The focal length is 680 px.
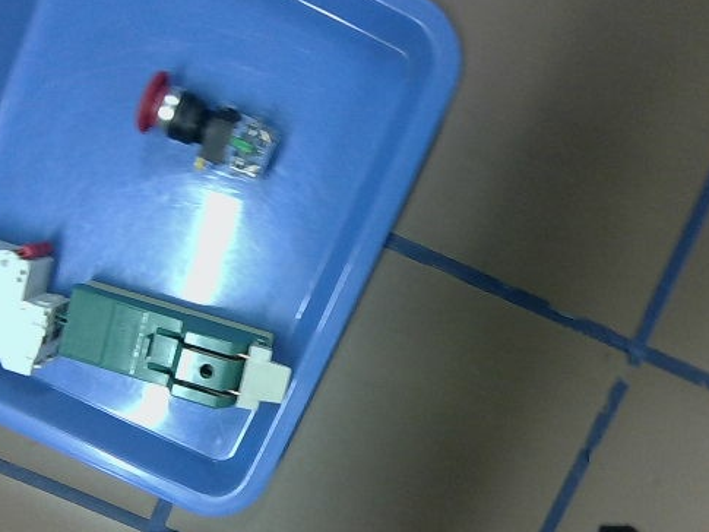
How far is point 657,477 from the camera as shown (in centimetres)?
45.1

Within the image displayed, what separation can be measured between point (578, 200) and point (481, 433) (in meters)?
0.16

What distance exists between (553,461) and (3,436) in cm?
36.2

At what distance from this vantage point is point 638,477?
45.1 centimetres

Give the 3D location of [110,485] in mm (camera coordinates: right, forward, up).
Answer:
(-162, 438, -146)

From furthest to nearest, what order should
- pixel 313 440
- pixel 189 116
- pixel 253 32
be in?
pixel 313 440, pixel 253 32, pixel 189 116

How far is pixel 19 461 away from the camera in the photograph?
43.4 cm

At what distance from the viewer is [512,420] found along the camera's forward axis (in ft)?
1.46

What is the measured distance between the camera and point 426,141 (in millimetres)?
398

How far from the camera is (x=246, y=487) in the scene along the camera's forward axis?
409mm

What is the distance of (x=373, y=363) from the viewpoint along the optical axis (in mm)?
436

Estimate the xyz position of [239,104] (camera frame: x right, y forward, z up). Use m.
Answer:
(-0.071, 0.417, 0.098)

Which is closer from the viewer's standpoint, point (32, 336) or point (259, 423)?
point (32, 336)

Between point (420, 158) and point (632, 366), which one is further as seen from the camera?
point (632, 366)

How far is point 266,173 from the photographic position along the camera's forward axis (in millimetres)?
422

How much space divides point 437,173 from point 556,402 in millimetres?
168

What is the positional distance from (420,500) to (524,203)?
0.20m

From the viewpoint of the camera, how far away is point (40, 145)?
415 millimetres

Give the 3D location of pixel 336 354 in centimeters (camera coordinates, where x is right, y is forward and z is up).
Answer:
(-1.1, 43.5, -5.7)

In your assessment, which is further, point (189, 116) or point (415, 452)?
point (415, 452)

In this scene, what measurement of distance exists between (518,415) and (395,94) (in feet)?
0.72

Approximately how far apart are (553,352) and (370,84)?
0.675 ft

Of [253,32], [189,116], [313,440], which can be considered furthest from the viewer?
[313,440]
